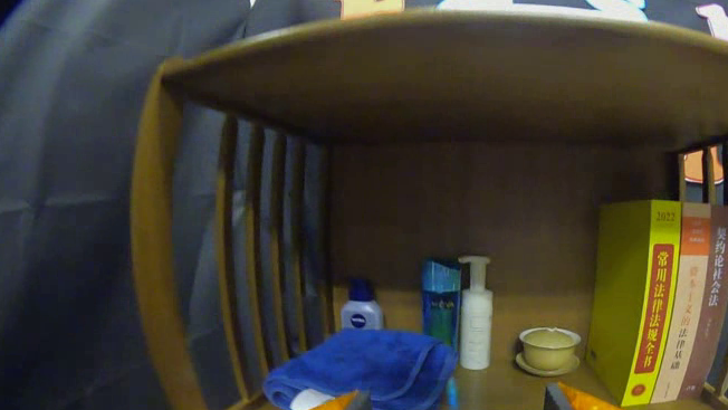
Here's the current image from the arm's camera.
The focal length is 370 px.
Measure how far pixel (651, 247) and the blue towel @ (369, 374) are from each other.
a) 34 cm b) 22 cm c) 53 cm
a
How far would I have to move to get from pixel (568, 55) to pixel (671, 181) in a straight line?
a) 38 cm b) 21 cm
a
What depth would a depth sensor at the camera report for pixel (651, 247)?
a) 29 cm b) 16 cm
a
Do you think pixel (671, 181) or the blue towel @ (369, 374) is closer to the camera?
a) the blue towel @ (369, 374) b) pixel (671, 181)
a
